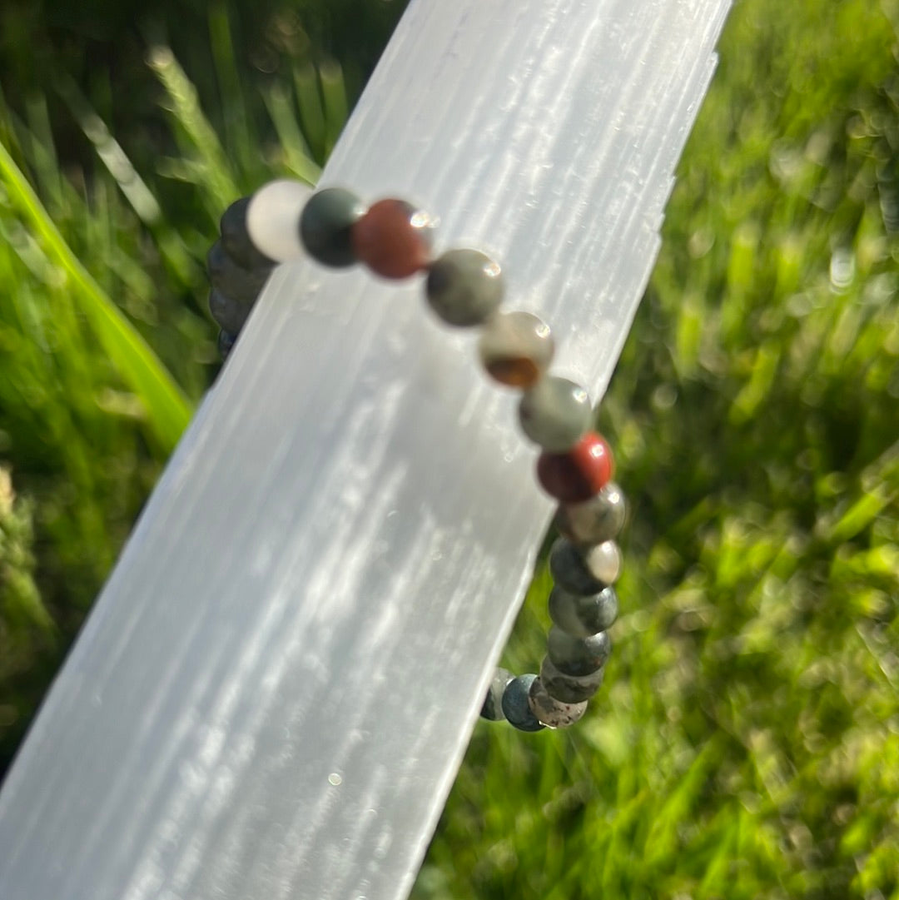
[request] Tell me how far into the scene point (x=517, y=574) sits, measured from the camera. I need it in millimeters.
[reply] 149 mm
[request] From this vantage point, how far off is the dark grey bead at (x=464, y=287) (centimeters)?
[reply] 14.1 cm
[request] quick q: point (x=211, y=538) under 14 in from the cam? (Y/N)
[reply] Y
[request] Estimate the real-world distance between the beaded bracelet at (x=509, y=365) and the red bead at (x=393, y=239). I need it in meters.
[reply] 0.017 m
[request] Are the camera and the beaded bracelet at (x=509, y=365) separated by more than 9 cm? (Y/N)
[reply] Y
